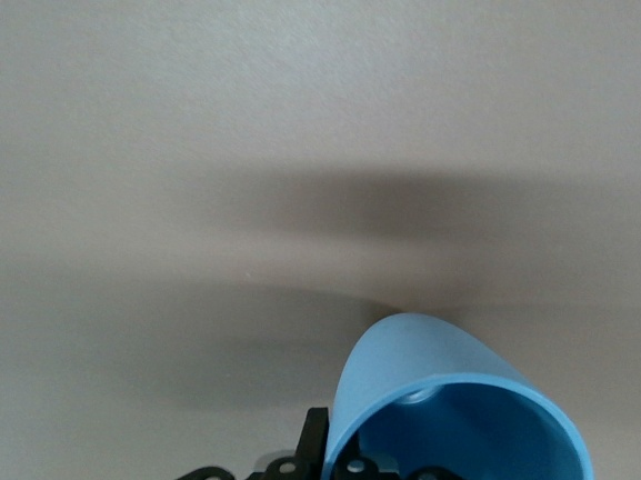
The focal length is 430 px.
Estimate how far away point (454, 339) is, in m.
0.17
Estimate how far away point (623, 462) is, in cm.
27.4
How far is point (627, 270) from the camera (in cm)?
22.3
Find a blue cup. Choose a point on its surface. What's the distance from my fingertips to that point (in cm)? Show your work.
Where the fingertips would meet: at (331, 434), depth ≈ 16.4 cm
Blue cup: at (460, 410), depth ≈ 20.4 cm
Forward = object depth − fingertip depth = 20.4 − 16.4 = 4.0 cm
Right of the fingertips ≈ 5.9 cm
Down from the fingertips ≈ 0.4 cm
Distance = √(forward² + right² + down²) = √(4.0² + 5.9² + 0.4²) = 7.1 cm
